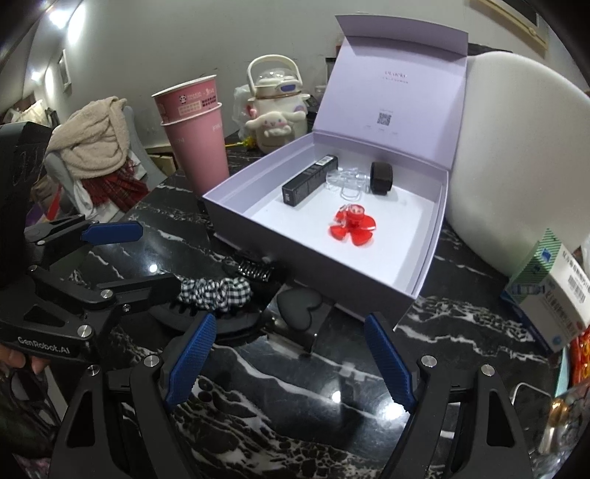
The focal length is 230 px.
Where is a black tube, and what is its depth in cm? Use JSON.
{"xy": [308, 178], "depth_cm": 28.6}
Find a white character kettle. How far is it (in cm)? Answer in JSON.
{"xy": [277, 107], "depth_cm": 31.5}
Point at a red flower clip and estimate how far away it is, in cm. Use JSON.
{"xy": [352, 224], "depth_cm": 24.1}
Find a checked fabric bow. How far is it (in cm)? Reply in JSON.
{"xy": [218, 291], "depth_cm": 17.3}
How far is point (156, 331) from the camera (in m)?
0.186
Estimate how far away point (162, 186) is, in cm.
38.0
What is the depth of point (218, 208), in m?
0.218
